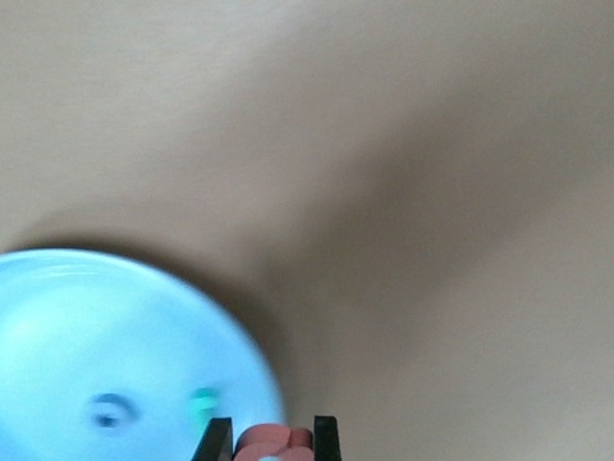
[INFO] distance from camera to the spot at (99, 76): 219 millimetres
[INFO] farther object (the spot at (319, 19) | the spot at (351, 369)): the spot at (351, 369)
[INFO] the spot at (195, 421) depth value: 272 millimetres
